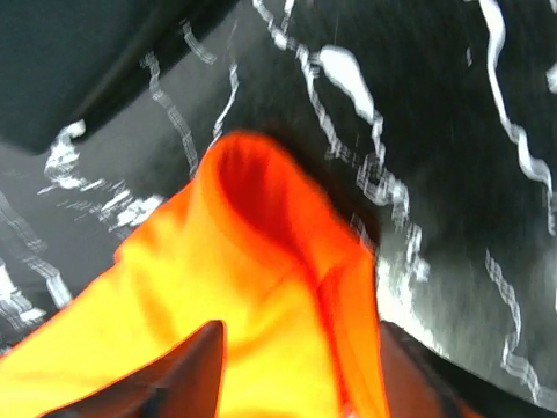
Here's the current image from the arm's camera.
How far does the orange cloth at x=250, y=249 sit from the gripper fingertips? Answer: About 3.7 centimetres
